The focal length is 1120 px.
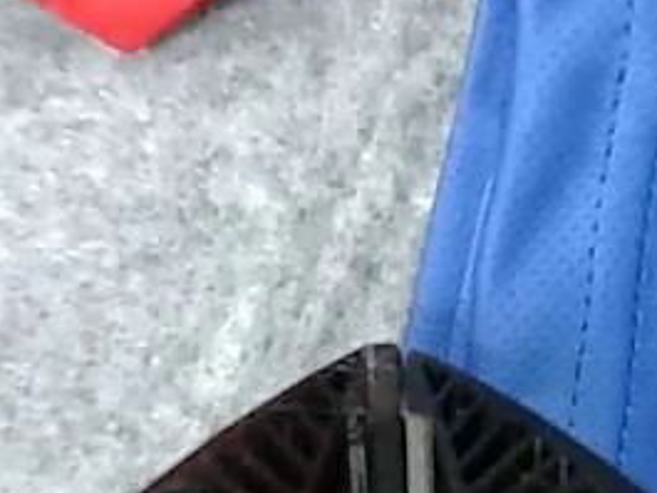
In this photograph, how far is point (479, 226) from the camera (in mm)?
129

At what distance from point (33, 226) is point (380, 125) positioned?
1.73 inches

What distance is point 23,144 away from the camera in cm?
14.0

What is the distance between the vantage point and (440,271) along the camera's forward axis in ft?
0.430

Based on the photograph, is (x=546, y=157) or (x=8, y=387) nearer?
(x=546, y=157)

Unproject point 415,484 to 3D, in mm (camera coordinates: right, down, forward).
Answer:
(9, 24, 114)

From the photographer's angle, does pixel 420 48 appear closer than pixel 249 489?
No

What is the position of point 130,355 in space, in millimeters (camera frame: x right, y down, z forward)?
(-24, 13, 142)

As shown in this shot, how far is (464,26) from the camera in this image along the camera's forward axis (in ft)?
0.428

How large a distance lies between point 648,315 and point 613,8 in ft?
0.117

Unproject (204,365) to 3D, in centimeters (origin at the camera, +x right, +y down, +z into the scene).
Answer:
(-1.5, 1.5, 14.1)

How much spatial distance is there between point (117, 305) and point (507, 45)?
5.7 cm

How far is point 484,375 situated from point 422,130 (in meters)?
0.030

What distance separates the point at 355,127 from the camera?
0.134 metres

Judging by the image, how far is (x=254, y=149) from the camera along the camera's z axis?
5.36 inches

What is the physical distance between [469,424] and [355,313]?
0.030 m

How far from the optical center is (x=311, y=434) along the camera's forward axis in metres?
0.113

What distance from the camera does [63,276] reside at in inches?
5.58

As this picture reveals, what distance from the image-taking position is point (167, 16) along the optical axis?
0.415 ft

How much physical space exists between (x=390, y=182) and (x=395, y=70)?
13mm

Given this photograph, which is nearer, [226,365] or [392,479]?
[392,479]
